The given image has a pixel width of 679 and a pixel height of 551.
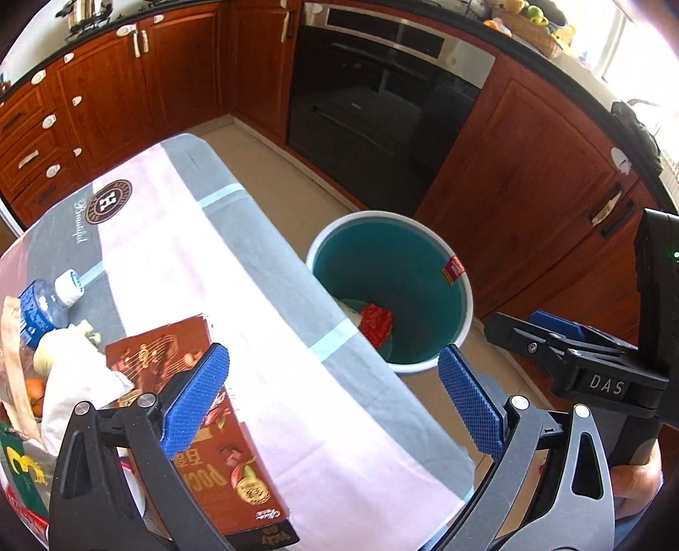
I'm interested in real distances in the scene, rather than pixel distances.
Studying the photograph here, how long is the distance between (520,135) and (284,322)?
1.729 feet

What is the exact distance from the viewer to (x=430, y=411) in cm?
64.7

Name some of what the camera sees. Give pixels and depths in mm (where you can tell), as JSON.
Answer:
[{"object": "cloth-covered counter", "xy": [237, 271], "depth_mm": 229}, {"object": "bin", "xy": [462, 305], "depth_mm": 326}, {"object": "brown box", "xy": [225, 470], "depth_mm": 126}, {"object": "plastic bottle", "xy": [42, 305]}]

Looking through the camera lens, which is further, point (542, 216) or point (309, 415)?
point (542, 216)

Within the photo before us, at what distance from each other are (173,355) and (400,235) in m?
0.340

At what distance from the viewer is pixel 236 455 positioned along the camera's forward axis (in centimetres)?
13.3

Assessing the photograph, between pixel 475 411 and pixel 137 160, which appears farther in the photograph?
pixel 137 160

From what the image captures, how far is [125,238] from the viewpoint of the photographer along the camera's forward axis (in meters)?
0.225

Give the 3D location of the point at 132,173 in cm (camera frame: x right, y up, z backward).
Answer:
(-29.1, 14.8, -27.7)

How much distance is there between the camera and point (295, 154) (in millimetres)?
954

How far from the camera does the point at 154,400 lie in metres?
0.062

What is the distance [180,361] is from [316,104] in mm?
821

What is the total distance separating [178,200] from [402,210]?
613 mm

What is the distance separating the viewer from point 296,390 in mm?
186

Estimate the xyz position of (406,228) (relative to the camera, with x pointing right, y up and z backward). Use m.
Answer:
(0.112, 0.070, -0.377)

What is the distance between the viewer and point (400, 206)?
2.370 ft

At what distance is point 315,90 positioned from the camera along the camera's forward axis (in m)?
0.670

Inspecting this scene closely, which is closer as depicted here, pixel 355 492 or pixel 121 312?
pixel 355 492
